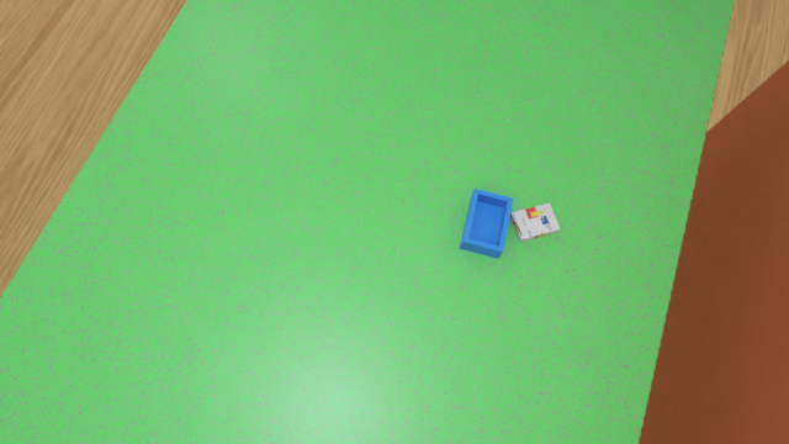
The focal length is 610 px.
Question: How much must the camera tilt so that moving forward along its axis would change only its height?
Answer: 20°.

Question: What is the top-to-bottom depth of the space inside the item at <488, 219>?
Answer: 2.6 cm.

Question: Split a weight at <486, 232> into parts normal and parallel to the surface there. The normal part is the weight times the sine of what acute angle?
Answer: 90°.

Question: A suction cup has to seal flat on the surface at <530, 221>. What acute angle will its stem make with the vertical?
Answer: 0°.

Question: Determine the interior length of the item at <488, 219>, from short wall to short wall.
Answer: 7.2 cm.

